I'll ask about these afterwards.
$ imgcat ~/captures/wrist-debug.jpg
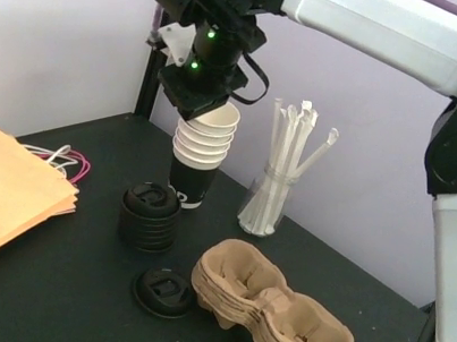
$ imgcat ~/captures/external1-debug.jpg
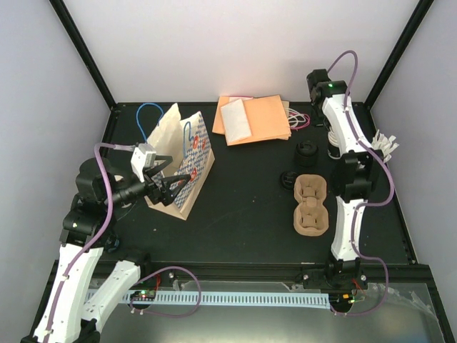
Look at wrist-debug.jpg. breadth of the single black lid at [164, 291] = 75 millimetres
